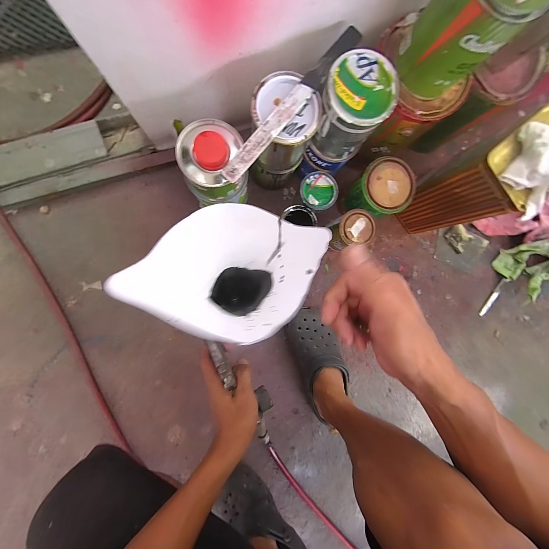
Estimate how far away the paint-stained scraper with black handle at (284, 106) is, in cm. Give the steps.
Endpoints: (357, 29), (225, 179)
Physical span ≈ 28.7 cm
Span in the image = sqrt((357 - 225)^2 + (179 - 29)^2) = 200 px
Focal length ≈ 240 px
Depth = focal length * physical span / span in the image = 240 * 28.7 / 200 = 34.4 cm
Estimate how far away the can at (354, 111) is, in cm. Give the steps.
Endpoints: (372, 49), (333, 174)
Physical span ≈ 22.1 cm
Span in the image = sqrt((372 - 333)^2 + (174 - 49)^2) = 131 px
Depth = focal length * physical span / span in the image = 240 * 22.1 / 131 = 40.5 cm
